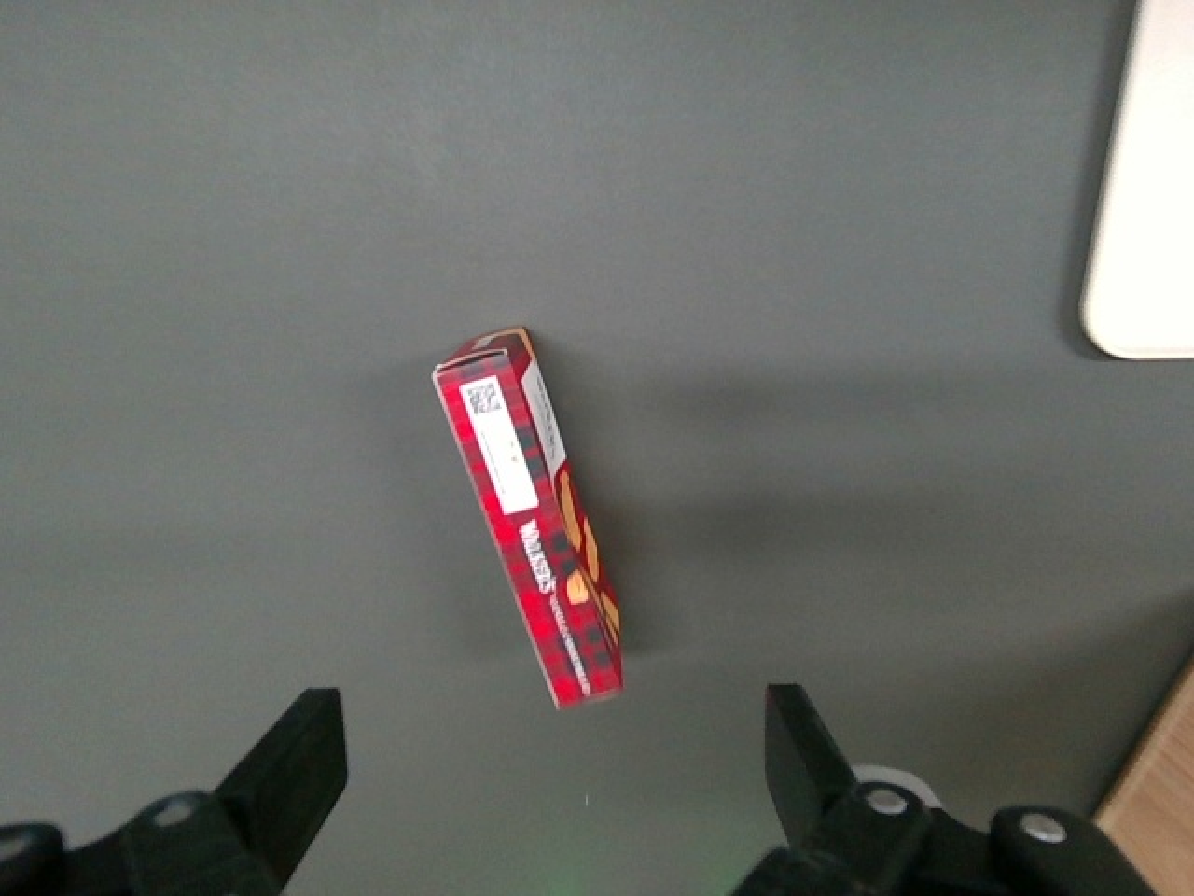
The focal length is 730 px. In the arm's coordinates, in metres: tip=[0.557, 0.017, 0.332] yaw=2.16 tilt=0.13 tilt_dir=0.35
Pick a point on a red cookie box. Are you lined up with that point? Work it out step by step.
Red cookie box: at (532, 521)
Where the gripper would land: (594, 396)
Error right in the image ≈ -0.032 m
Error up in the image ≈ -0.051 m
Image right, in the arm's axes = (cos(yaw), sin(yaw)) = (cos(2.16), sin(2.16)) = (-0.556, 0.831)
Image up, in the arm's axes = (-sin(yaw), cos(yaw)) = (-0.831, -0.556)
Move = error right × image right + error up × image up = -0.032 × (-0.556, 0.831) + (-0.051) × (-0.831, -0.556) = (0.060, 0.002) m
Target = tip + move = (0.557, 0.017) + (0.060, 0.002) = (0.617, 0.019) m
Distance to move = √(0.060² + 0.002²) = 0.060 m
Lined up (within 0.02 m)? 0.060 ≥ 0.02, so no
